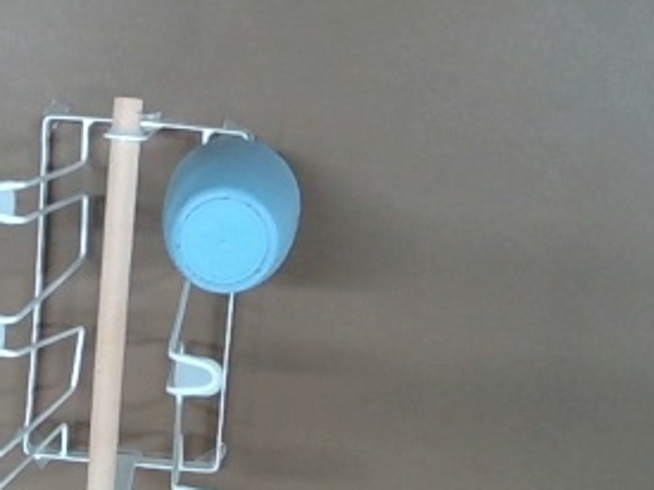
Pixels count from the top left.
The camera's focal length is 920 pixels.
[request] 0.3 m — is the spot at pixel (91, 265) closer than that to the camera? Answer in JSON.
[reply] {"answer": false}
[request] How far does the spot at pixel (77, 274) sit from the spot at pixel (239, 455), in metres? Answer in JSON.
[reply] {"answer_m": 0.17}
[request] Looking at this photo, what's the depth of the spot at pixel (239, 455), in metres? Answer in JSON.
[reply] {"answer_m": 0.63}
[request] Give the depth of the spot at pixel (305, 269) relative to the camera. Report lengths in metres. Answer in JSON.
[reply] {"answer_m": 0.62}
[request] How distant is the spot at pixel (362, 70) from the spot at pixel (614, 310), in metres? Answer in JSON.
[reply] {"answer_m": 0.23}
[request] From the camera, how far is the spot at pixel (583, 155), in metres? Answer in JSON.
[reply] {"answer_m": 0.63}
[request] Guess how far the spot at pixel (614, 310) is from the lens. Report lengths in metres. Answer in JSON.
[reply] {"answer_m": 0.64}
